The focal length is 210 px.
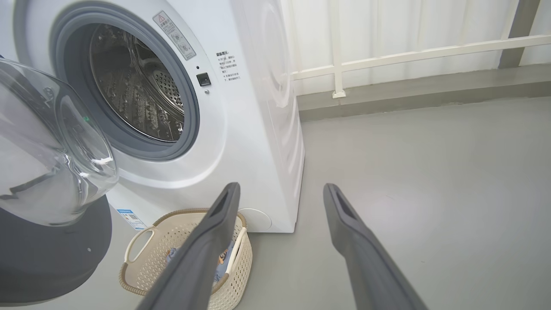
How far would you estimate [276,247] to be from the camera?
619 millimetres

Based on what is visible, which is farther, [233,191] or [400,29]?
[400,29]

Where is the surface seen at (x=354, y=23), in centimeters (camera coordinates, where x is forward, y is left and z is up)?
(106.2, -41.1, 75.4)

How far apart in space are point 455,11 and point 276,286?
1.37 metres

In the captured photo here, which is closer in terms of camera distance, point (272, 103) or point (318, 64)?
point (272, 103)

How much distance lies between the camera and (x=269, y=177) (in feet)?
1.60

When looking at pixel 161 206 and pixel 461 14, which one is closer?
pixel 161 206

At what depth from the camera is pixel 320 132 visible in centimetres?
109.8

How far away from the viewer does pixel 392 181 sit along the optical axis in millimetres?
715

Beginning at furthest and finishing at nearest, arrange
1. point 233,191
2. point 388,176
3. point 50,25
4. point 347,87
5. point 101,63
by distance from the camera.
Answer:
1. point 347,87
2. point 388,176
3. point 101,63
4. point 50,25
5. point 233,191

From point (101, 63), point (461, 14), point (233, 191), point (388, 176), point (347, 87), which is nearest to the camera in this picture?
point (233, 191)

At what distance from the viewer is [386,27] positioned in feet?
3.40

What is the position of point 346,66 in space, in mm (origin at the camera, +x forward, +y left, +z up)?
(1161, -400, 577)

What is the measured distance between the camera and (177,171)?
56.0cm

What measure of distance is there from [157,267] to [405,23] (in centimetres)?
145.0

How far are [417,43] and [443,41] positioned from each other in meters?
0.12

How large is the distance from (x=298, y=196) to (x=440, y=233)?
0.40m

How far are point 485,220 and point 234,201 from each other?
0.73 metres

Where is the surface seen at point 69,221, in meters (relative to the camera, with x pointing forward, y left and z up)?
(0.344, 0.343, -0.086)

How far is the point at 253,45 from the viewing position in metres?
0.37

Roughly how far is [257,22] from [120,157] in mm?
484

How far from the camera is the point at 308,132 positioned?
3.705ft

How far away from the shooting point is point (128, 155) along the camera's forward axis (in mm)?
561
